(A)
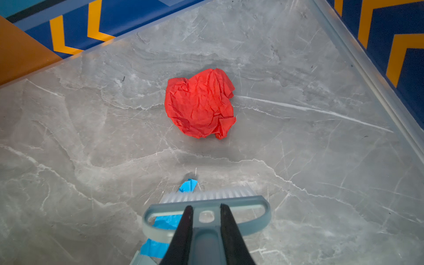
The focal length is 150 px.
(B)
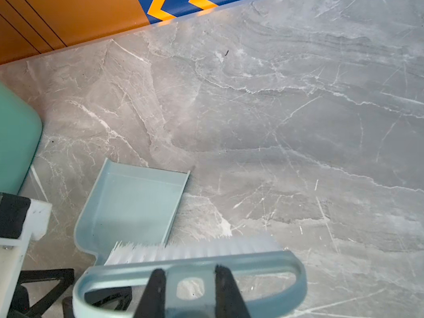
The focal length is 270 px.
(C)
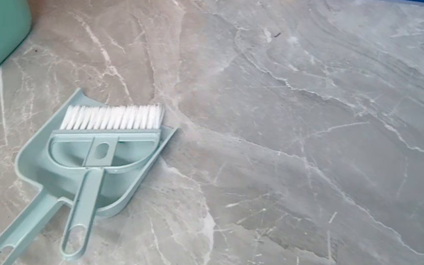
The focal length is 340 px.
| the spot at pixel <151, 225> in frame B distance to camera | 33cm |
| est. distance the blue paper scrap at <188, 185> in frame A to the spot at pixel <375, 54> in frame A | 40cm |
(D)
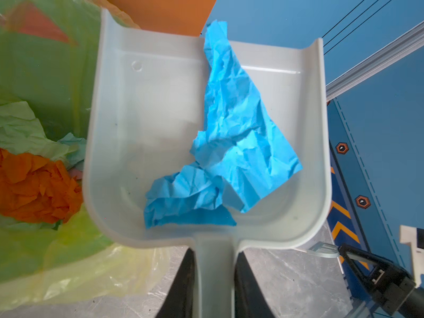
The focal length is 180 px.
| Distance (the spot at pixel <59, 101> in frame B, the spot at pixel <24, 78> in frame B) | 14cm |
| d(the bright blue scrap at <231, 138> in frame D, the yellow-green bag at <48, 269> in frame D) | 12cm |
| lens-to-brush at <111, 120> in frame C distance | 36cm |
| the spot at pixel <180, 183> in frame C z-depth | 32cm |
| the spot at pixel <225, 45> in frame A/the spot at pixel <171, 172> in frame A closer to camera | the spot at pixel <171, 172> in frame A |
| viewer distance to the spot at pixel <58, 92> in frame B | 46cm |
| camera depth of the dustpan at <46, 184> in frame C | 32cm |
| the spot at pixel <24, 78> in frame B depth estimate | 51cm |
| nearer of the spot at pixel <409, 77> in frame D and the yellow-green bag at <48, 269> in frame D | the yellow-green bag at <48, 269> in frame D |
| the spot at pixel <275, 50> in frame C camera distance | 41cm |
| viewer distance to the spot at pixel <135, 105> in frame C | 38cm |
